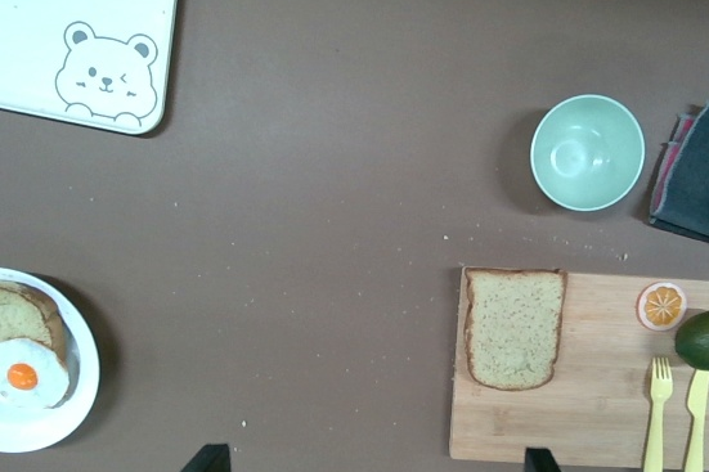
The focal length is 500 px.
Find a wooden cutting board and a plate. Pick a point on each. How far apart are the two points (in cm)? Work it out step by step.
Wooden cutting board: pixel (587, 414), depth ≈ 60.1 cm
Plate: pixel (27, 430), depth ≈ 60.6 cm
Difference across the image ≈ 68.5 cm
Depth difference = 60.6 - 60.1 = 0.5 cm
Total distance = √(difference across the image² + depth difference²) = √(68.5² + 0.5²) = 68.5 cm
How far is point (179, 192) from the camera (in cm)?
58.2
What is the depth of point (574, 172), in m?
0.561
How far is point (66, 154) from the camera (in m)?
0.578
